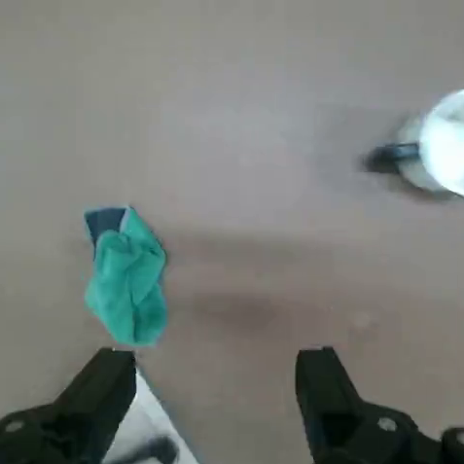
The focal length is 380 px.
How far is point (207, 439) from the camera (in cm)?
47.3
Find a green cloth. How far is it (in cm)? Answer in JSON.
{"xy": [125, 299], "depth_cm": 41.5}
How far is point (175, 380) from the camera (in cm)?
46.3
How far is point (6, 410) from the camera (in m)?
0.479
